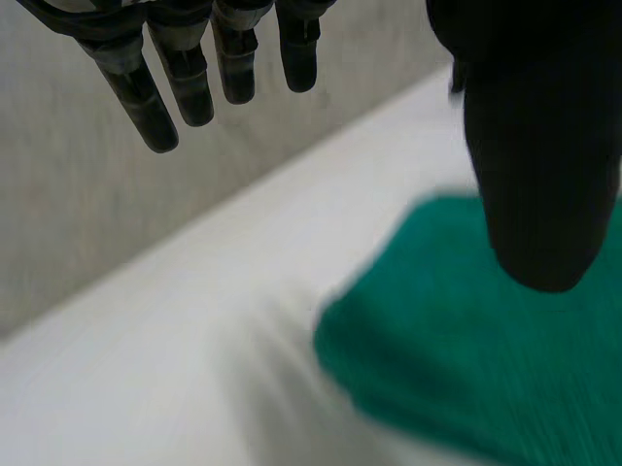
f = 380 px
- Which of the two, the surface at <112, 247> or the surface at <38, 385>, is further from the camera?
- the surface at <112, 247>
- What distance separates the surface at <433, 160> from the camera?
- 461mm
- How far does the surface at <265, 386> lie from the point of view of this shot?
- 281mm
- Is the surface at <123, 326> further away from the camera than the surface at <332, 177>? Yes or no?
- no
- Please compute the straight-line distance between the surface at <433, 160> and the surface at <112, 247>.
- 522mm
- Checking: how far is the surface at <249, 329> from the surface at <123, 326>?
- 199mm
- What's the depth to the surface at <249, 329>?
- 340mm
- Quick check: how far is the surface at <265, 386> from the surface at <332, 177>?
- 349mm
